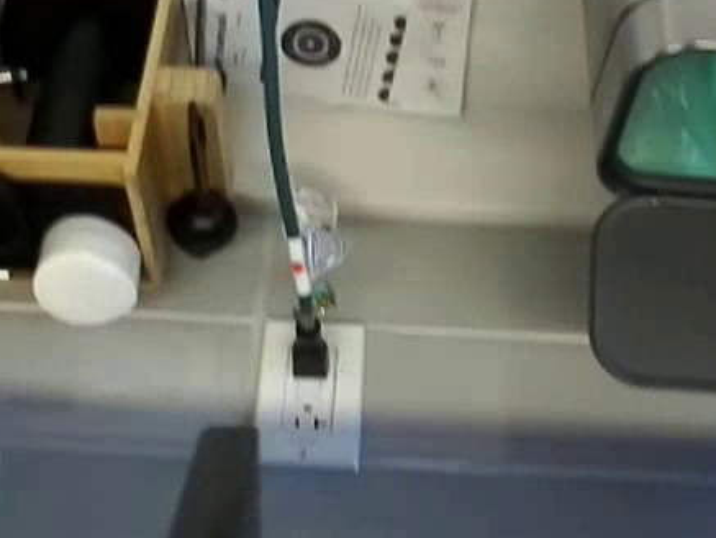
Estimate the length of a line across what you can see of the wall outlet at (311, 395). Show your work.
Actual span ≈ 6.8 cm
Endpoints: (257, 393), (362, 397)
Apparent span = sqrt((362 - 257)^2 + (397 - 393)^2) = 105 px
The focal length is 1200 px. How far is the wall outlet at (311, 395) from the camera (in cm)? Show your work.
Distance from the camera = focal length * actual span / apparent span = 1200 * 6.8 / 105 = 77.7 cm
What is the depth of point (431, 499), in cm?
74.8
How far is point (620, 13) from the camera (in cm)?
64.6
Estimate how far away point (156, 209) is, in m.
0.776
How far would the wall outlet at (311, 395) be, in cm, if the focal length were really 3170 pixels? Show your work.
Distance from the camera = focal length * actual span / apparent span = 3170 * 6.8 / 105 = 205.3 cm
